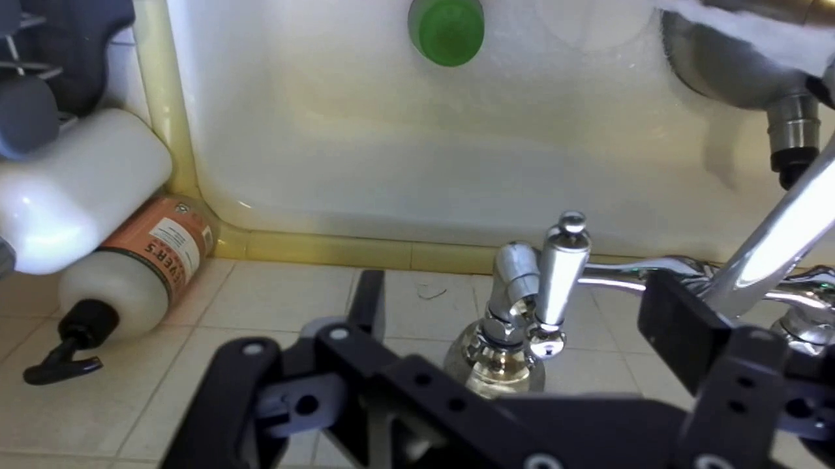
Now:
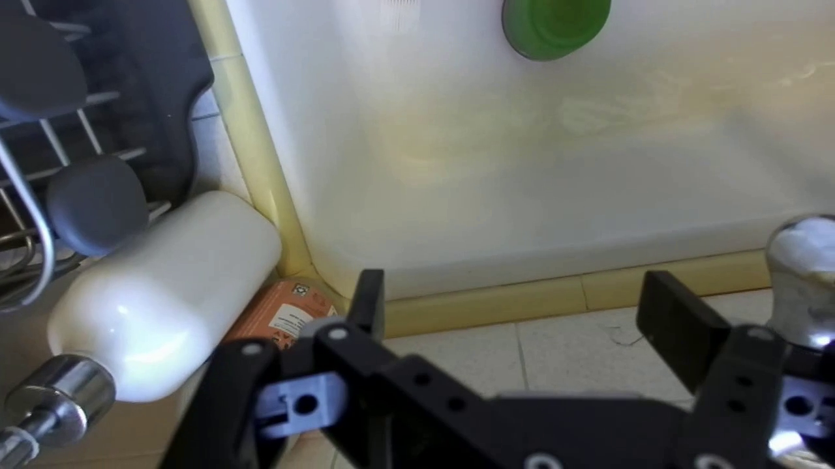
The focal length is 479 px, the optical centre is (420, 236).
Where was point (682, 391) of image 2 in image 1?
[446, 336]
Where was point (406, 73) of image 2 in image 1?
[320, 35]
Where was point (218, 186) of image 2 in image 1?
[122, 105]
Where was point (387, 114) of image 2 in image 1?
[296, 67]
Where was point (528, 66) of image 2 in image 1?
[423, 60]
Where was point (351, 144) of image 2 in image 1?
[255, 88]
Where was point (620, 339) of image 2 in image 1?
[423, 293]
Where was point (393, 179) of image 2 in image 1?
[289, 125]
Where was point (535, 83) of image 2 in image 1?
[427, 76]
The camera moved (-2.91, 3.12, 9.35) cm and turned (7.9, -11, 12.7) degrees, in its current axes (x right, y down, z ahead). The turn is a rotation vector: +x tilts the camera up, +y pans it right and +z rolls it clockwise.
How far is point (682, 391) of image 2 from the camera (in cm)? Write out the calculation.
Match in image 1: (446, 336)
Lens distortion: small
Corrected for the turn = (446, 336) rotated by (-7.9, 11, -12.7) degrees = (574, 392)
Shift in x = 574 − 682 = -108 px
Pixels from centre = 574 − 420 = 154 px
Depth = (focal length × move right − pixels from centre × move ahead) / shift = (479 × (-2.91) − 154 × 9.35) / (-108) = (-1393.89 − 1439.9) / (-108) = -2833.79 / (-108) = 26.2 cm
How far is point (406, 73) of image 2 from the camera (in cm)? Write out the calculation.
Match in image 1: (320, 35)
Lens distortion: small
Corrected for the turn = (320, 35) rotated by (-7.9, 11, -12.7) degrees = (383, 128)
Shift in y = 128 − 73 = 55 px
Pixels from centre = 128 − 236 = -108 px
Depth = (focal length × move down − pixels from centre × move ahead) / shift = (479 × 3.12 − (-108) × 9.35) / 55 = (1494.48 − (-1009.8)) / 55 = 2504.28 / 55 = 45.5 cm
